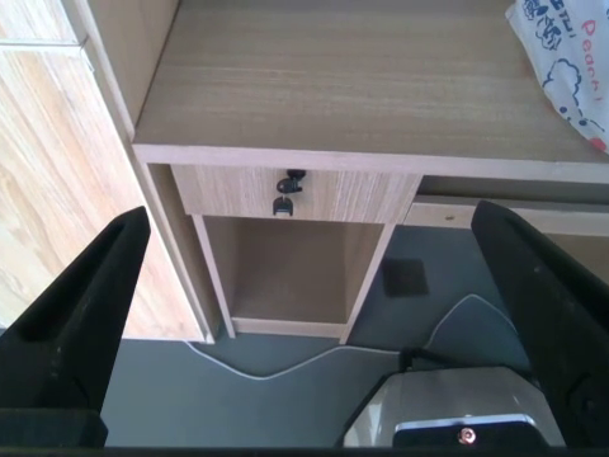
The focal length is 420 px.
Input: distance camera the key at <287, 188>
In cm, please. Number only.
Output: 48.2
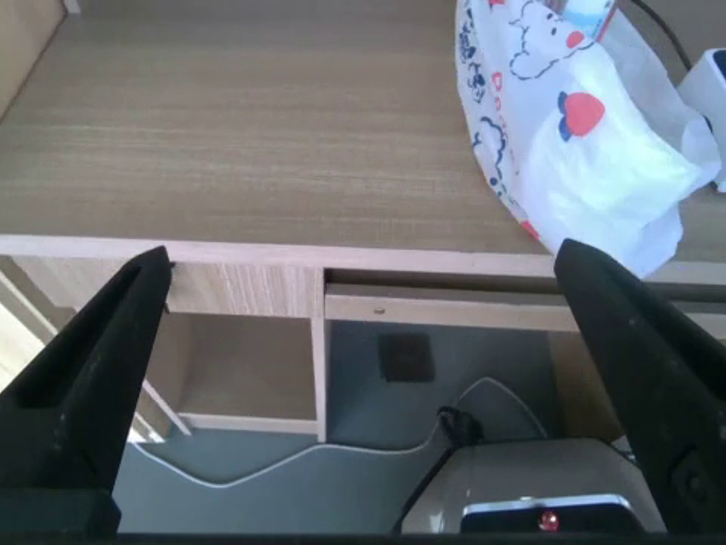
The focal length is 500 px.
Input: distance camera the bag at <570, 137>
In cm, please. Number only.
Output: 33.2
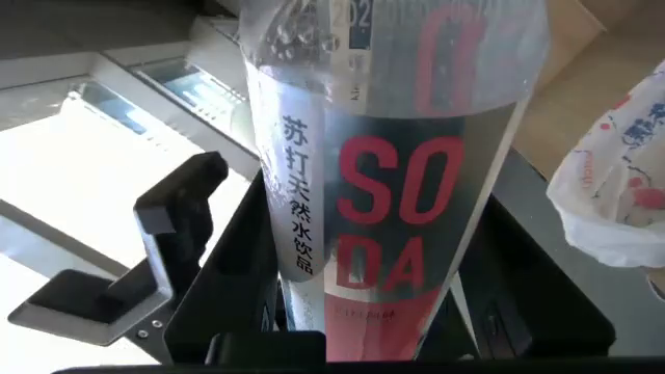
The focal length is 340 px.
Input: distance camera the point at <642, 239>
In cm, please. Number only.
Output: 42.1
